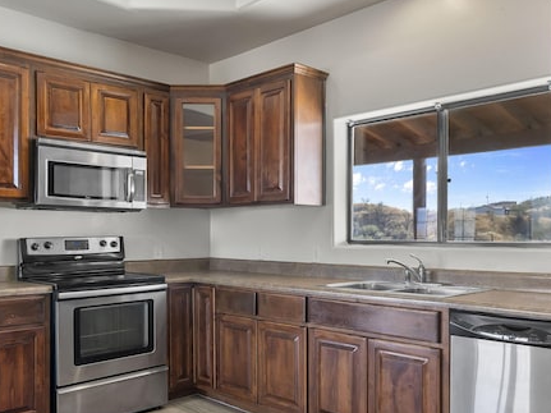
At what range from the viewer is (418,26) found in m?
3.41

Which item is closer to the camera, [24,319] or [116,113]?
[24,319]

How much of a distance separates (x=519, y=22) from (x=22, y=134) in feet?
9.86

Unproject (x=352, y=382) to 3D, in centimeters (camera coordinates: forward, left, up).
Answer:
(289, -41, -95)

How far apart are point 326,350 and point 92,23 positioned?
2.85 meters

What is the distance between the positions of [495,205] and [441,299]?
36.5 inches

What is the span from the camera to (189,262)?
4707 mm

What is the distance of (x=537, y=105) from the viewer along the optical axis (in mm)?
3007

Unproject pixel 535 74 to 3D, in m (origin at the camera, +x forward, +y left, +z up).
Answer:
(2.86, -1.36, 0.69)

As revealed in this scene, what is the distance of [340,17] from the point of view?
152 inches

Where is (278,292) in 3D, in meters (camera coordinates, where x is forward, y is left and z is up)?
(3.33, -0.02, -0.53)

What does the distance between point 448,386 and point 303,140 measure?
6.30ft

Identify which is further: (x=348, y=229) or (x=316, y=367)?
(x=348, y=229)

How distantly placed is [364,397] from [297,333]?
1.88 ft

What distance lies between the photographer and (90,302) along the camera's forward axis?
3.41 metres

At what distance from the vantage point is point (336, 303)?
299 centimetres

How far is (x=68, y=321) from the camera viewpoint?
10.9 ft

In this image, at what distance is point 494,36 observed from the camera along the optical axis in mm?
3038

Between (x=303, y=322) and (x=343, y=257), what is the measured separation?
2.47ft

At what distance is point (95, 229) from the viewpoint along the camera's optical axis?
13.7ft

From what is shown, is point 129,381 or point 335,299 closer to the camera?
point 335,299
